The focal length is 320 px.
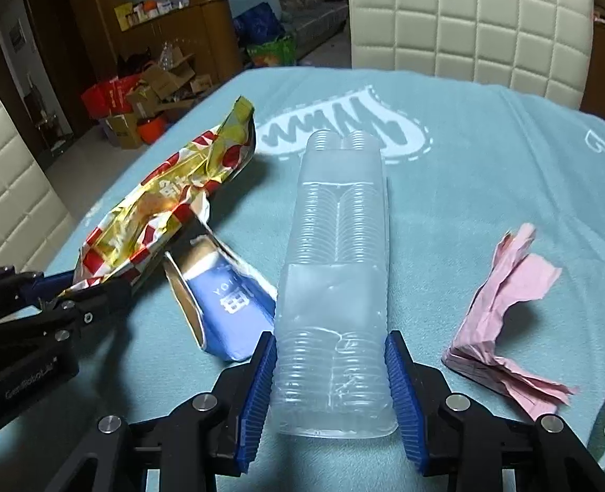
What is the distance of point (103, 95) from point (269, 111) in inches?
92.09

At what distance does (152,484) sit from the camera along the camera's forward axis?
108mm

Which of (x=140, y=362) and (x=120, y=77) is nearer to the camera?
(x=140, y=362)

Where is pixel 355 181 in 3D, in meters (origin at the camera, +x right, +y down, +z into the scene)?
(0.026, -0.032, 0.157)

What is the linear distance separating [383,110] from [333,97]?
6.3 cm

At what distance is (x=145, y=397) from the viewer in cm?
13.9

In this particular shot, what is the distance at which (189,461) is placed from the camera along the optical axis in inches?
2.08

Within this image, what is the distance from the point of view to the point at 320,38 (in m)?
3.07

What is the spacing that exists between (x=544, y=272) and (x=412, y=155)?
148 mm

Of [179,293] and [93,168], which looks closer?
[179,293]

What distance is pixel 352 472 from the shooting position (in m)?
0.11

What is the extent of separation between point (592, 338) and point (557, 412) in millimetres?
50

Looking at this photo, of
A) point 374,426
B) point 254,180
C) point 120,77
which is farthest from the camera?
point 120,77

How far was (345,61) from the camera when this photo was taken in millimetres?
2647

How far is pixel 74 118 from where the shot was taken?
2.63m

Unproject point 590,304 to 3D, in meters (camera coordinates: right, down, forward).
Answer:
(0.163, 0.031, 0.129)

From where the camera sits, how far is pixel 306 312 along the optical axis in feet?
0.38

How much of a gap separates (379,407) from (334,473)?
0.04 meters

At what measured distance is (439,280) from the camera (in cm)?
15.9

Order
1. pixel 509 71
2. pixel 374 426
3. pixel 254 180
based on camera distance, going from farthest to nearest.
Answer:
pixel 509 71, pixel 254 180, pixel 374 426

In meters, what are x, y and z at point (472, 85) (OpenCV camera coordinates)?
(0.205, -0.204, 0.327)

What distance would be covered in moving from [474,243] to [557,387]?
98 mm

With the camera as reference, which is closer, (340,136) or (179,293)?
(179,293)
